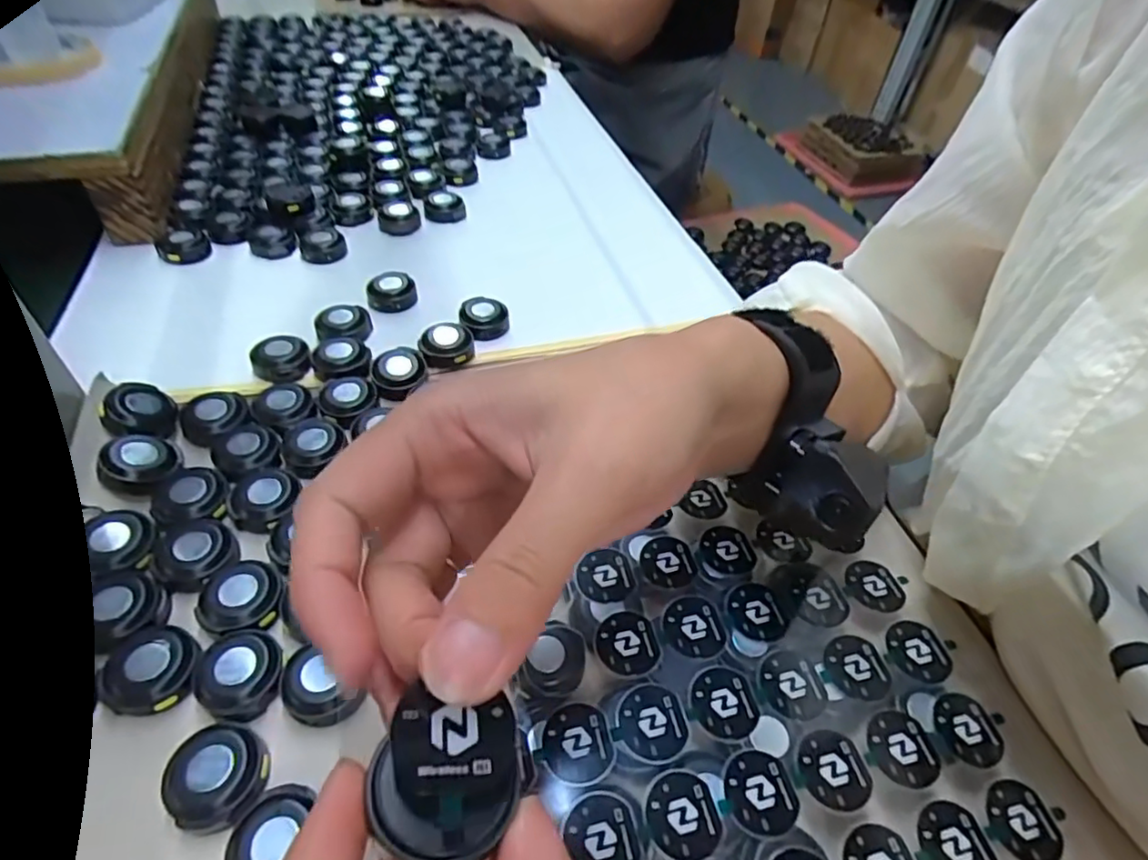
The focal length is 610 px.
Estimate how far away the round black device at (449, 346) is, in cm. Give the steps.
Opposite edges: (418, 346), (474, 346)
Actual span: about 3.2 cm
Span in the image = 474 - 418 = 56 px
Depth = focal length * actual span / span in the image = 610 * 3.2 / 56 = 34.9 cm
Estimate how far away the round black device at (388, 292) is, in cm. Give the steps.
Opposite edges: (366, 293), (417, 293)
Actual span: about 3.2 cm
Span in the image = 417 - 366 = 51 px
Depth = focal length * actual span / span in the image = 610 * 3.2 / 51 = 38.3 cm
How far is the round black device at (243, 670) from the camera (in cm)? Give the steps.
Opposite edges: (239, 631), (239, 722)
Actual span: about 3.3 cm
Span in the image = 722 - 631 = 91 px
Depth = focal length * actual span / span in the image = 610 * 3.3 / 91 = 22.1 cm
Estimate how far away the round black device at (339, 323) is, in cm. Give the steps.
Opposite edges: (314, 322), (372, 323)
Actual span: about 3.4 cm
Span in the image = sqrt((372 - 314)^2 + (323 - 322)^2) = 58 px
Depth = focal length * actual span / span in the image = 610 * 3.4 / 58 = 35.8 cm
